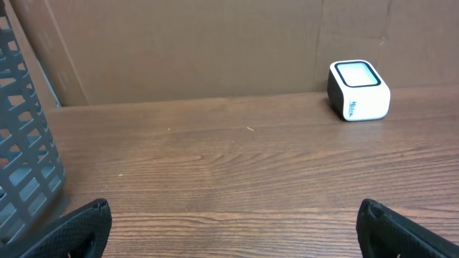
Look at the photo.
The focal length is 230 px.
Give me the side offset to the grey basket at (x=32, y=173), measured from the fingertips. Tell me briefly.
Estimate: 9 in to the left.

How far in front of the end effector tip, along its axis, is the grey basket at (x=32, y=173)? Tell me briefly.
Something like 5 in.

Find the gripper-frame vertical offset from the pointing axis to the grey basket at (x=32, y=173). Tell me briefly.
The gripper should go 3 in down.

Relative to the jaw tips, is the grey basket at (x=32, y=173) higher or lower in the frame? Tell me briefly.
The grey basket at (x=32, y=173) is higher in the frame.

